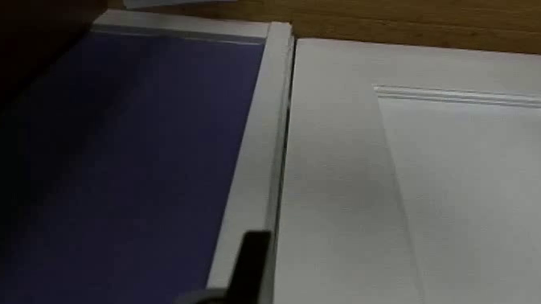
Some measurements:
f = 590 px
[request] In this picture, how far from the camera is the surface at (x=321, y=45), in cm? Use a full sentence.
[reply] From where the picture was taken, the surface at (x=321, y=45) is about 110.6 cm away.
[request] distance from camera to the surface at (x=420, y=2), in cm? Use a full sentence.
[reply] The distance between the lens and the surface at (x=420, y=2) is 110.1 cm.
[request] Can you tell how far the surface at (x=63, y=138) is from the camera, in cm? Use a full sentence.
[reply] In camera coordinates, the surface at (x=63, y=138) has a depth of 71.6 cm.
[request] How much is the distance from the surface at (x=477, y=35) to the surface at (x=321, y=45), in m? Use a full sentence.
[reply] Measured in 3D, the distance from the surface at (x=477, y=35) to the surface at (x=321, y=45) is 0.303 m.
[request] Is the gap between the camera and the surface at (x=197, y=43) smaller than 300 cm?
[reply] Yes
